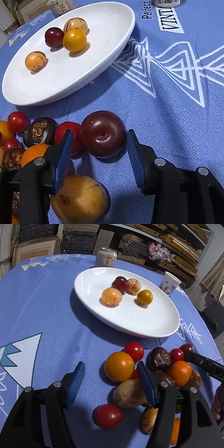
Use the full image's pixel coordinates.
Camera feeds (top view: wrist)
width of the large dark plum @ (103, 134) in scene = 0.036 m
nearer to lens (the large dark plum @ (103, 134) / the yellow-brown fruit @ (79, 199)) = the yellow-brown fruit
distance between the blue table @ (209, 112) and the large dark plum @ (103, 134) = 0.097 m
